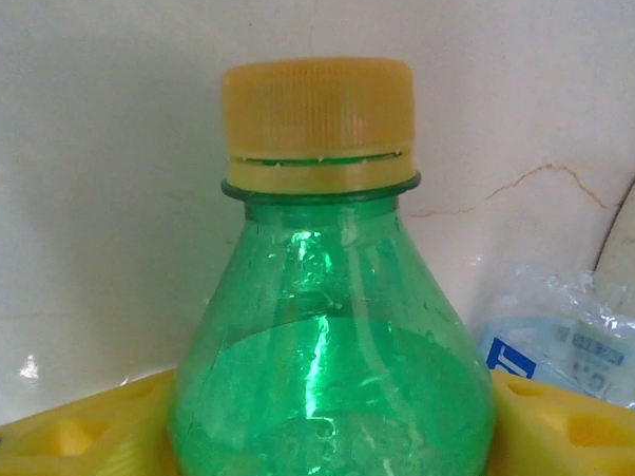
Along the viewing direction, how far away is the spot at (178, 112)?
Roughly 86 mm.
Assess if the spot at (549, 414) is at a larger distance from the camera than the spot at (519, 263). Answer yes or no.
No.
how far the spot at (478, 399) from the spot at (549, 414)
Roughly 12 mm.
